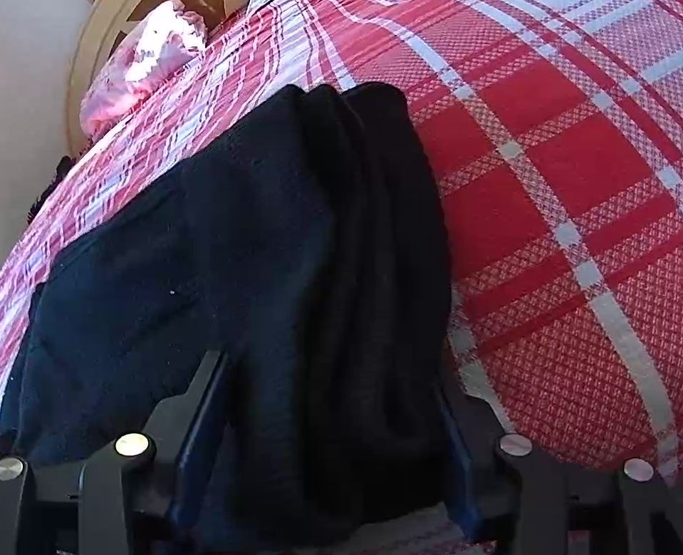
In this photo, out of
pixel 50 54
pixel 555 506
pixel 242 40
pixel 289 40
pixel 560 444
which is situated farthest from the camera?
pixel 50 54

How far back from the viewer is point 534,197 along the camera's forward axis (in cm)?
12.6

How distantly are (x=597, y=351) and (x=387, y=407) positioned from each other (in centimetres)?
5.8

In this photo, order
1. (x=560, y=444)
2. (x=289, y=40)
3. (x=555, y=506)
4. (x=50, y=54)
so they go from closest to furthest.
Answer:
(x=555, y=506)
(x=560, y=444)
(x=289, y=40)
(x=50, y=54)

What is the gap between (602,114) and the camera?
0.400 ft

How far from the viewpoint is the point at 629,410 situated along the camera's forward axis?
0.089m

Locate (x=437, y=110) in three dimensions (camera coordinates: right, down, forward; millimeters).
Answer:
(39, -66, 162)

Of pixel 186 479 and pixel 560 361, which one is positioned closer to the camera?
pixel 186 479

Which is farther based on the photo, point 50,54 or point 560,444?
point 50,54

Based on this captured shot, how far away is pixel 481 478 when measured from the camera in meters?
0.073

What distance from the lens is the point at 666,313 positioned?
0.300 ft

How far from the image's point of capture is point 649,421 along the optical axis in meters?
0.085

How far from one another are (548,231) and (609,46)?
8.6cm

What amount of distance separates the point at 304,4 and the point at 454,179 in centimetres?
82.0

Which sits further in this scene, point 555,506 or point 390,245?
point 390,245

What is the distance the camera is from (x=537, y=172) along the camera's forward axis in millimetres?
128

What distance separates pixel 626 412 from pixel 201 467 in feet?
0.333

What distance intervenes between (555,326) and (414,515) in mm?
64

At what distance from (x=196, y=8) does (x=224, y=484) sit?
1928 mm

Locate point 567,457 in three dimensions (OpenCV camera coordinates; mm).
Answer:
(58, 46, 93)

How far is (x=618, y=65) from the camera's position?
0.123 meters

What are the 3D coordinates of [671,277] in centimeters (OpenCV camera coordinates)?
(9.1, 0.2, 9.4)

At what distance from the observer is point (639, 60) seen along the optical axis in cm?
11.8
